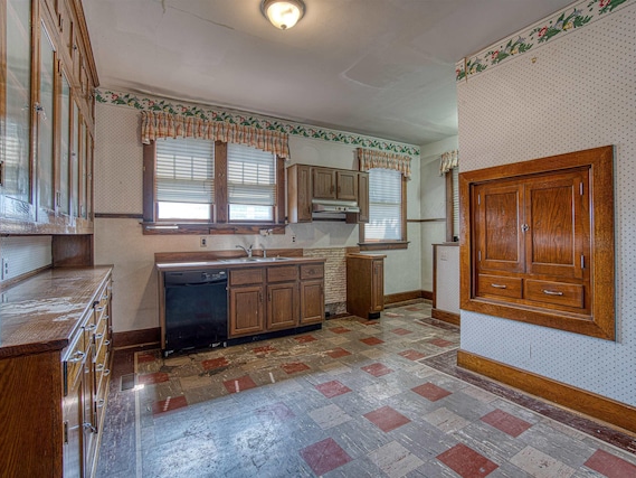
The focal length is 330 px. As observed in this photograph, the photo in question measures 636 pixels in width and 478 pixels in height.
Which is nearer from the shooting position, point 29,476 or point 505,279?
point 29,476

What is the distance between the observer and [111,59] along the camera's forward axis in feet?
10.0

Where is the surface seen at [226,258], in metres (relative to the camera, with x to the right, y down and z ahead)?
(-1.17, 0.24, 4.25)

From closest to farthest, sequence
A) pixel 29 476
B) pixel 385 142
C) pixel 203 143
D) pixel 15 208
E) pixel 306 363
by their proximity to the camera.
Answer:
pixel 29 476 < pixel 15 208 < pixel 306 363 < pixel 203 143 < pixel 385 142

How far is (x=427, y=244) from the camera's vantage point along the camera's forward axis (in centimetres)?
598

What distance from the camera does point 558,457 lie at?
182 cm

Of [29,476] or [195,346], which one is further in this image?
[195,346]

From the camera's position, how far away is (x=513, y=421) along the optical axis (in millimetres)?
2176

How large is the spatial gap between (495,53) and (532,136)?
83 cm

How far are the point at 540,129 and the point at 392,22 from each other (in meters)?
1.39

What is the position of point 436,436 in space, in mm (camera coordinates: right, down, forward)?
(741, 1228, 2043)

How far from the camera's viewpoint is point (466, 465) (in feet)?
5.85

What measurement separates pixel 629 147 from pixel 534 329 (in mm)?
1408

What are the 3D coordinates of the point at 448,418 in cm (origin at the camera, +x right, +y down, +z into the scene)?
(90, 122, 224)

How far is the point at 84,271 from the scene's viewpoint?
2895 millimetres

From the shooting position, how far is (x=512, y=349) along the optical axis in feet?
8.80

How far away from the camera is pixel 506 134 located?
2.69 metres

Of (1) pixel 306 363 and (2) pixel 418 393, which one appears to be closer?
(2) pixel 418 393

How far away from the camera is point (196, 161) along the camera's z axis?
410 cm

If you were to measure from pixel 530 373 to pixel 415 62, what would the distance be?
2867 millimetres

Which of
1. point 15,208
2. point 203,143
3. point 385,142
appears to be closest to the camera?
point 15,208

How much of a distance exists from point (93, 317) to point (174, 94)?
291 centimetres

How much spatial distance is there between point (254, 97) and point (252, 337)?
9.23 ft
